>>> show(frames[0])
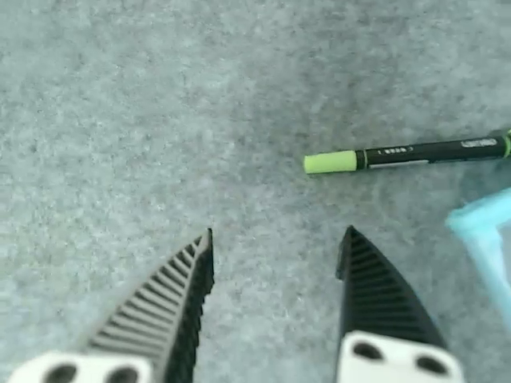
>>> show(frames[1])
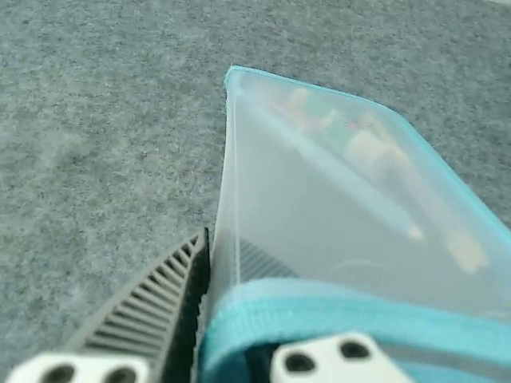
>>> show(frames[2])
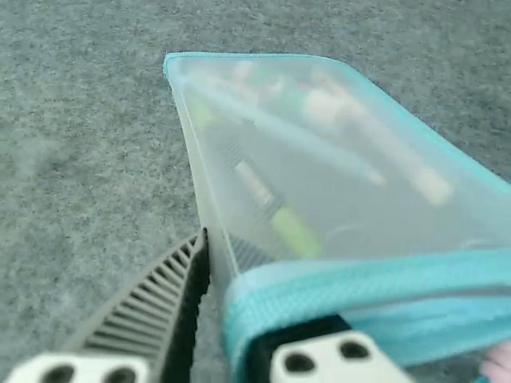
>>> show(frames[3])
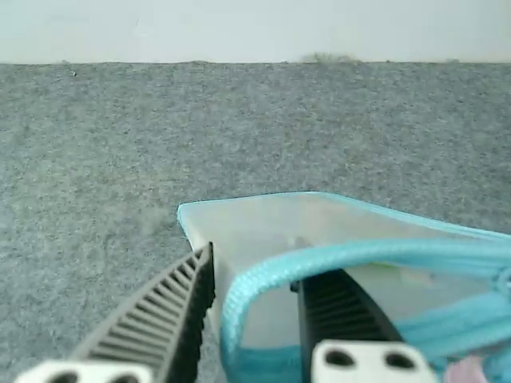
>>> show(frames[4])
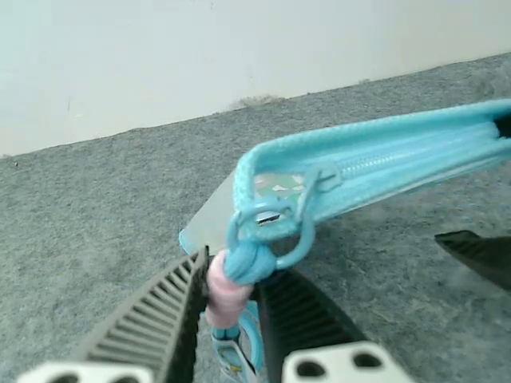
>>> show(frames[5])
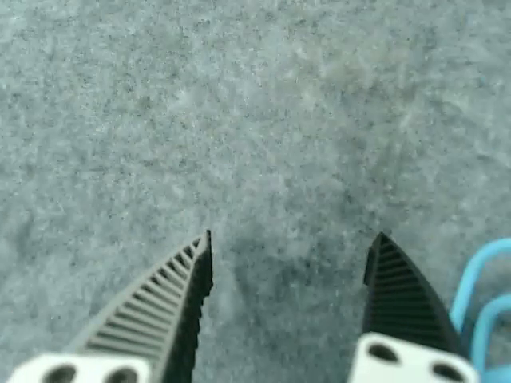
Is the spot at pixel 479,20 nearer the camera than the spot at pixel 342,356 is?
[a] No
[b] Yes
[a] No
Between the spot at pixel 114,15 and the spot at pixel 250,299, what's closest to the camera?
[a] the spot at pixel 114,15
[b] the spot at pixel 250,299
[b] the spot at pixel 250,299
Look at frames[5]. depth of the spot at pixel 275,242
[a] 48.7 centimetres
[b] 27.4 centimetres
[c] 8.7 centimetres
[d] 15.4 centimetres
[d] 15.4 centimetres
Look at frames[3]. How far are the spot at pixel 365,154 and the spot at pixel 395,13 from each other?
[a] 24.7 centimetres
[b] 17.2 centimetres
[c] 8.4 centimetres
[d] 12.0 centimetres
[b] 17.2 centimetres
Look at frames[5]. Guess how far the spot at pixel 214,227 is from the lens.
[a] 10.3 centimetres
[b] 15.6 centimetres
[b] 15.6 centimetres
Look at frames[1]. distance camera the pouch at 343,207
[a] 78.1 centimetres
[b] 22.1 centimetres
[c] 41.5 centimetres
[b] 22.1 centimetres
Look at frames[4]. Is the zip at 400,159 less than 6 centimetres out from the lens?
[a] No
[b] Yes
[a] No
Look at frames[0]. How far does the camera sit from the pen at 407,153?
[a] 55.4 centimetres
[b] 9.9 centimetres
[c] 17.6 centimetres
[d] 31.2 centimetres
[c] 17.6 centimetres
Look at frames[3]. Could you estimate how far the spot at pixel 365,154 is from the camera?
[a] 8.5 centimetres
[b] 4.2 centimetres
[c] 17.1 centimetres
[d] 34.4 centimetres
[d] 34.4 centimetres
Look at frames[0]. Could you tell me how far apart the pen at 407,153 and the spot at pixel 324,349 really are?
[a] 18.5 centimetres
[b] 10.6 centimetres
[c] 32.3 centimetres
[b] 10.6 centimetres
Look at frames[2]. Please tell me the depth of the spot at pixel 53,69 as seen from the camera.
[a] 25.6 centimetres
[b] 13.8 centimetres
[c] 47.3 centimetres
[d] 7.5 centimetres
[a] 25.6 centimetres
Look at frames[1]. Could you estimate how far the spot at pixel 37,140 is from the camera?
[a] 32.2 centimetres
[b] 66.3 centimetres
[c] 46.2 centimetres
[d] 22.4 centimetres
[d] 22.4 centimetres
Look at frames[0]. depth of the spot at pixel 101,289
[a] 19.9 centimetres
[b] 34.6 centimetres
[a] 19.9 centimetres
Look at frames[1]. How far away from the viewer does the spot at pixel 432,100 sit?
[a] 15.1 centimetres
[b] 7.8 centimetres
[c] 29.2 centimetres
[c] 29.2 centimetres
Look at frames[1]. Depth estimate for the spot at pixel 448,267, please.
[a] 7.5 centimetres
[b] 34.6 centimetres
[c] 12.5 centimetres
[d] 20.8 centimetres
[d] 20.8 centimetres
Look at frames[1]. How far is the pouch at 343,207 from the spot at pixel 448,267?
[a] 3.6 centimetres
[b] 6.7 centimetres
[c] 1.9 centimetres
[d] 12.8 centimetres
[b] 6.7 centimetres
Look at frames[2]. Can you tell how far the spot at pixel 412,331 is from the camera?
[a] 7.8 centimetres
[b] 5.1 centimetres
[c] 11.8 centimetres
[c] 11.8 centimetres
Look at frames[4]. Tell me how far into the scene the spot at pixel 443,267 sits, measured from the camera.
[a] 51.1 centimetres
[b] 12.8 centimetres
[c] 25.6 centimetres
[c] 25.6 centimetres
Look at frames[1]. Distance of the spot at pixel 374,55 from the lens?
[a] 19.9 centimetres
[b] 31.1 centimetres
[b] 31.1 centimetres
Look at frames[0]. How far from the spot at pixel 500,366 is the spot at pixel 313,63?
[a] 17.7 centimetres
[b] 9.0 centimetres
[a] 17.7 centimetres
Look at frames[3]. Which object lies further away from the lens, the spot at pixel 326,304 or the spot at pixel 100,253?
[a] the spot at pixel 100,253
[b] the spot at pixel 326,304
[a] the spot at pixel 100,253
